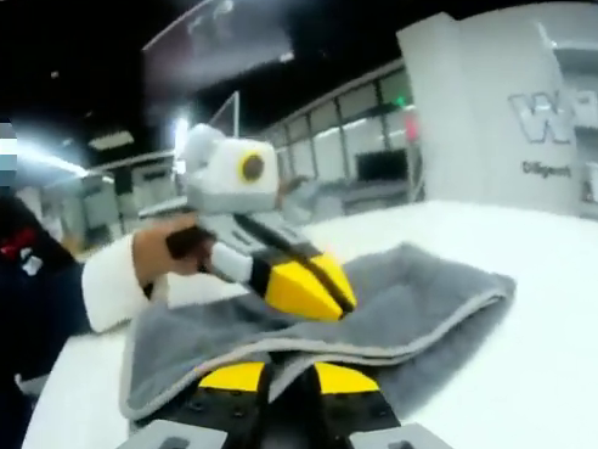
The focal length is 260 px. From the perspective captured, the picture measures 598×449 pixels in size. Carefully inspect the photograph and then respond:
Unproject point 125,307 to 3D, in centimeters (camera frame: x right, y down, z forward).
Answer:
(-18.6, 8.6, 22.3)

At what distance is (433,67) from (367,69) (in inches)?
59.77

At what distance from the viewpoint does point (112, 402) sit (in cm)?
11.6

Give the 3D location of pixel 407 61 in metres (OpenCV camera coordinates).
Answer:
(1.224, -1.819, 2.266)

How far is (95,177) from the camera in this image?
3230mm

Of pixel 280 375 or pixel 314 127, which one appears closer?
pixel 280 375

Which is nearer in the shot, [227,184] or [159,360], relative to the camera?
[159,360]

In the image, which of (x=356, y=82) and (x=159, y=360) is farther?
(x=356, y=82)

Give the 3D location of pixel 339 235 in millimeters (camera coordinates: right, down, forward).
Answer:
(89, 23, 559)

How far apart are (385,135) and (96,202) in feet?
15.402

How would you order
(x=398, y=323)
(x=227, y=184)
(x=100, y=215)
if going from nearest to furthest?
(x=398, y=323)
(x=227, y=184)
(x=100, y=215)

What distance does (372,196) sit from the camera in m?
2.339

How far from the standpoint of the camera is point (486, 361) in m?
0.128

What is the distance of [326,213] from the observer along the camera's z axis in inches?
90.59

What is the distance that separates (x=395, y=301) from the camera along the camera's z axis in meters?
0.188

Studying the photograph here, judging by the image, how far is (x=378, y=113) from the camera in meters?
3.591

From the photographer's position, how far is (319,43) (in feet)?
9.220

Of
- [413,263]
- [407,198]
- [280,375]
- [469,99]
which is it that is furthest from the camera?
[407,198]

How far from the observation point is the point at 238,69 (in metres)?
0.571

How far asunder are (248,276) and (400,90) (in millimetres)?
3864

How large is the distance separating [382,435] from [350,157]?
4.460 metres

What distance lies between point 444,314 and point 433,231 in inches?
15.17

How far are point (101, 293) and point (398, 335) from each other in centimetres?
28.6
